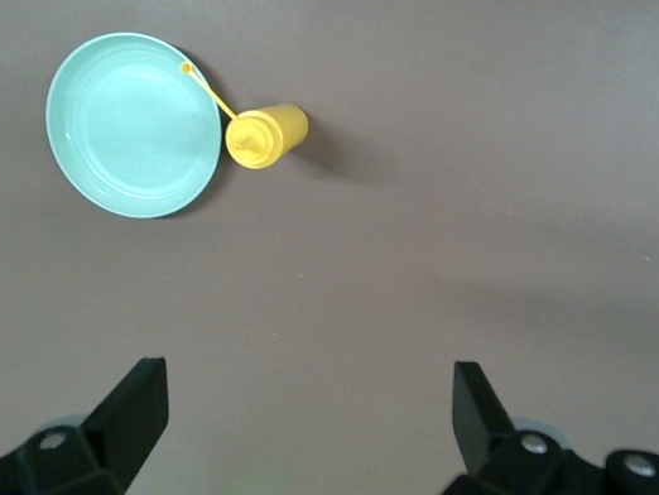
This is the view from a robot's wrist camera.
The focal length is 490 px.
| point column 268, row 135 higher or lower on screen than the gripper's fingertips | higher |
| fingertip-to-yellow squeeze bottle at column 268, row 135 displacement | left 50mm, up 79mm, forward 243mm |
